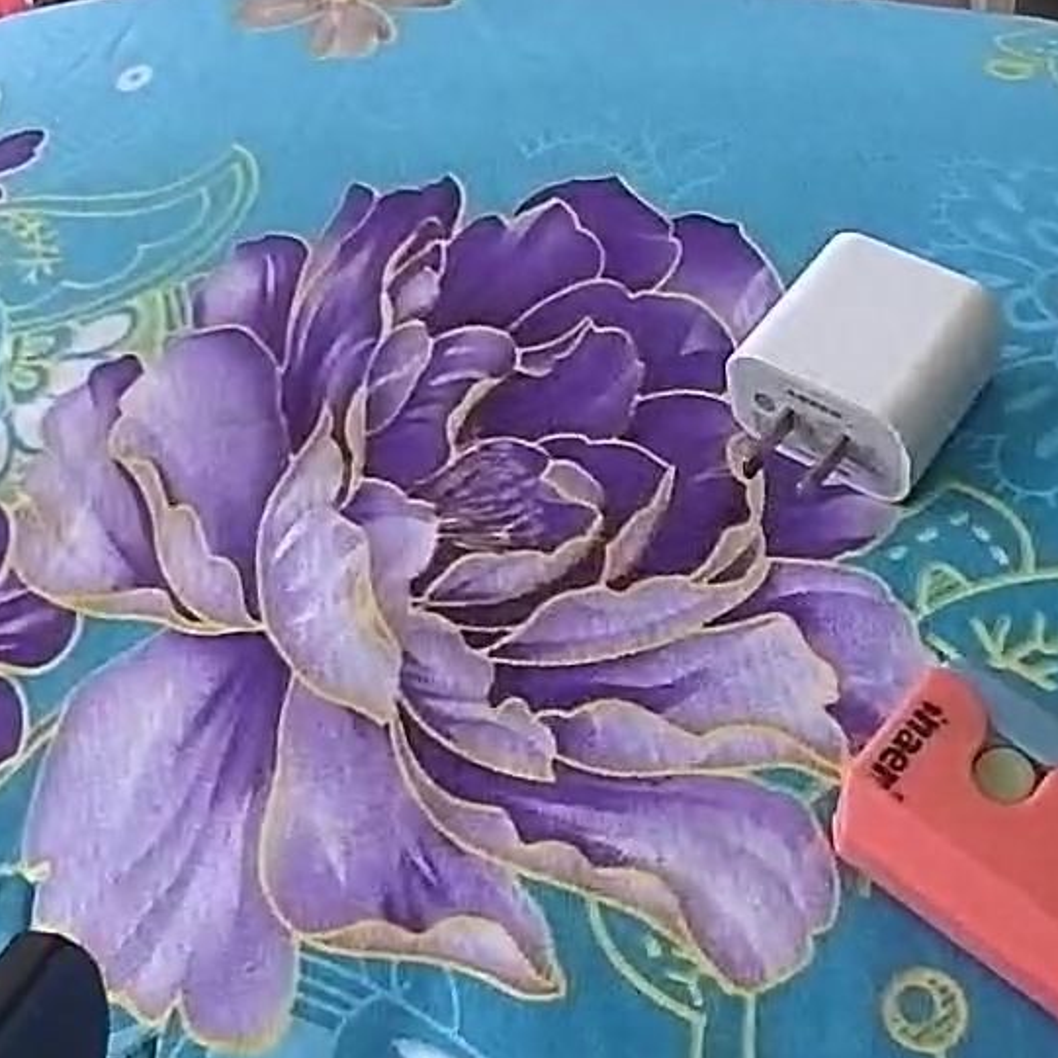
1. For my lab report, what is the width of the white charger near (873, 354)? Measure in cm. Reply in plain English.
The breadth of the white charger near (873, 354) is about 4.3 cm.
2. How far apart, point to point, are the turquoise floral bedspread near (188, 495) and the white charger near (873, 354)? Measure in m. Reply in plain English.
The distance from the turquoise floral bedspread near (188, 495) to the white charger near (873, 354) is 0.144 m.
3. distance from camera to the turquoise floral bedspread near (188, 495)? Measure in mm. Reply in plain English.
From where the picture was taken, the turquoise floral bedspread near (188, 495) is about 246 mm away.
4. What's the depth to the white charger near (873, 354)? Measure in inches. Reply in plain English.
Along the camera's viewing axis, the white charger near (873, 354) is 8.7 in out.
